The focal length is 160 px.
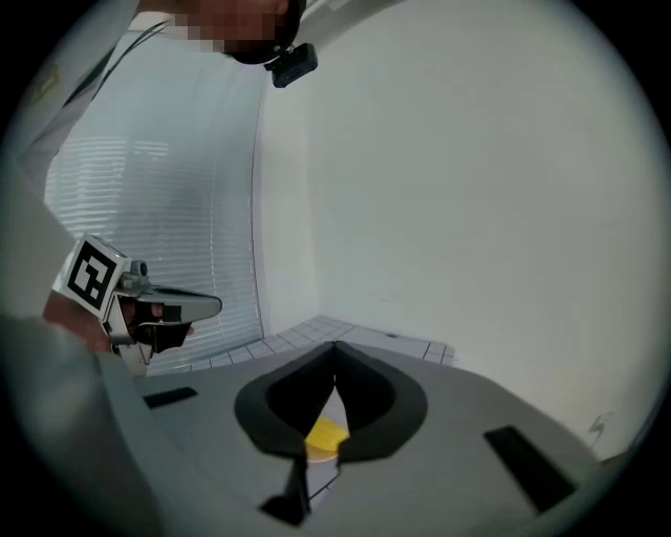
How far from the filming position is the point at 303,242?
73.4cm

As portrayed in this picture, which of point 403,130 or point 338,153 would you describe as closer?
point 403,130

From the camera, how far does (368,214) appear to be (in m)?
0.557

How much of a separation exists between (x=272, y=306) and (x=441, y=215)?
674mm

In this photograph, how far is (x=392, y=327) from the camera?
53.0 centimetres

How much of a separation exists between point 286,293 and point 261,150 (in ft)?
2.121

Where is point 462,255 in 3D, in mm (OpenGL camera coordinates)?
(346, 30, -366)

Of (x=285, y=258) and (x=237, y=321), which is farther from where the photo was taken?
(x=285, y=258)

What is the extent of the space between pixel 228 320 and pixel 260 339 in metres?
0.144

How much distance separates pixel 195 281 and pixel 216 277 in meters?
0.074

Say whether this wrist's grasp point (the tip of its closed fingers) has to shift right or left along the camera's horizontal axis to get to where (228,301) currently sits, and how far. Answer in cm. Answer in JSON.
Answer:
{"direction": "left", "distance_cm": 38.8}

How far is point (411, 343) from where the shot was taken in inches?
17.90

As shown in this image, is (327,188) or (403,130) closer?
(403,130)

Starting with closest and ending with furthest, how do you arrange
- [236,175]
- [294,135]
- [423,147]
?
[423,147]
[236,175]
[294,135]

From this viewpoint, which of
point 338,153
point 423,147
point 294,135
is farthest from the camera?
point 294,135

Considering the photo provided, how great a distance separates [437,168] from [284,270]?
0.664 m

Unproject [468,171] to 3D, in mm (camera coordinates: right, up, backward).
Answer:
(362, 261, -322)

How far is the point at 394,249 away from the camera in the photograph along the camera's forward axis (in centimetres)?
50.4

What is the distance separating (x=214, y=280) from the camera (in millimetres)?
478

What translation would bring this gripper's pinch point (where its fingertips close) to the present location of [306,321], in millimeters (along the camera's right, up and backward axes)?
(-132, -206, -607)

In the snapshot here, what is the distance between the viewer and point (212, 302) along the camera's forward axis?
16.4 cm

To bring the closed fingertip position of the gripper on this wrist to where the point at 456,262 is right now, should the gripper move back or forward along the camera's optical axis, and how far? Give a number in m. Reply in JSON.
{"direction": "forward", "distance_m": 0.272}

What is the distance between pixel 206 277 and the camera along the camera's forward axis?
1.503 ft

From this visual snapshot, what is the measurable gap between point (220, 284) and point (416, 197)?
28.30 inches

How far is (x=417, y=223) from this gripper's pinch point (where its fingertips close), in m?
0.461

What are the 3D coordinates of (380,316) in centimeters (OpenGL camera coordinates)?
(16.3, -18.6, -56.3)

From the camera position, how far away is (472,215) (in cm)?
33.6
